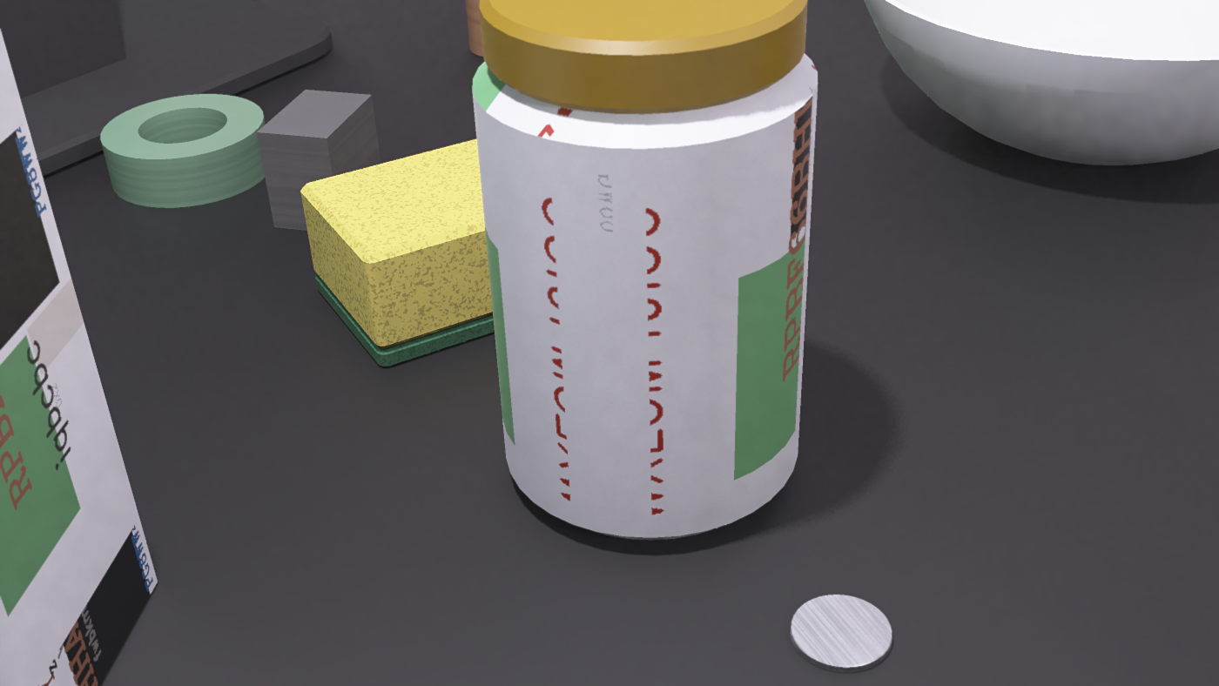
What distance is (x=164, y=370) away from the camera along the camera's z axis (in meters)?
0.400

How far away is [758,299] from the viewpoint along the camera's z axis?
0.972ft

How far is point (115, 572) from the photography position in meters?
0.301

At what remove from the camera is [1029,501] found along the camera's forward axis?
0.339 meters

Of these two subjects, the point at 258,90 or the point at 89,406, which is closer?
the point at 89,406

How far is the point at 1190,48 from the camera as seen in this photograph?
548 millimetres

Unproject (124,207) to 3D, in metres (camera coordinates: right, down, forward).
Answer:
(-0.174, -0.048, 0.490)

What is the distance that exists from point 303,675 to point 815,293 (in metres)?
0.202

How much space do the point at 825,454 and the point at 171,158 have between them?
0.852ft

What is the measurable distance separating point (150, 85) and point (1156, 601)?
432 mm

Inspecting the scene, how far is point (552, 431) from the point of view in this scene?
1.035 feet

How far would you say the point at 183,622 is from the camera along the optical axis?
312 mm

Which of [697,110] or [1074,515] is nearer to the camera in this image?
[697,110]

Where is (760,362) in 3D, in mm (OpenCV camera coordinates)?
(34, 4, 306)

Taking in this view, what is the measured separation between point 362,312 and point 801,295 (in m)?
0.141

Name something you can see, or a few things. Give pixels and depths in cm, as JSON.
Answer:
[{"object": "coin", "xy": [841, 633], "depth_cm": 30.0}, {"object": "block", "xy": [314, 147], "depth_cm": 45.1}]

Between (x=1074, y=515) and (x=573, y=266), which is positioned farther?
(x=1074, y=515)

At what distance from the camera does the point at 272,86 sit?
22.89 inches
